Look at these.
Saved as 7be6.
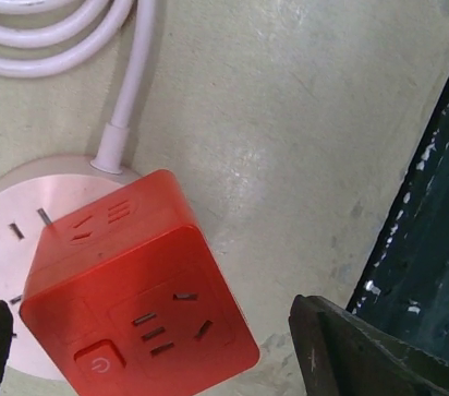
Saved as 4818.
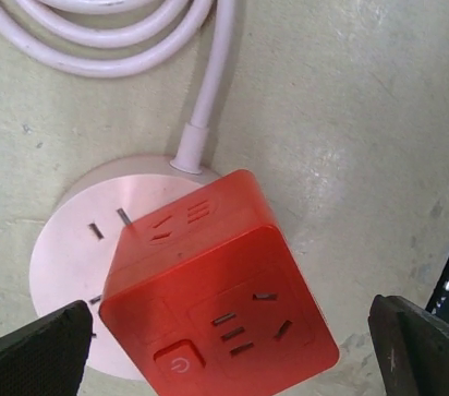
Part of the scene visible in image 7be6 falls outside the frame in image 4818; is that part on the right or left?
Right

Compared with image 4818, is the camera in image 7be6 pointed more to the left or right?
Right

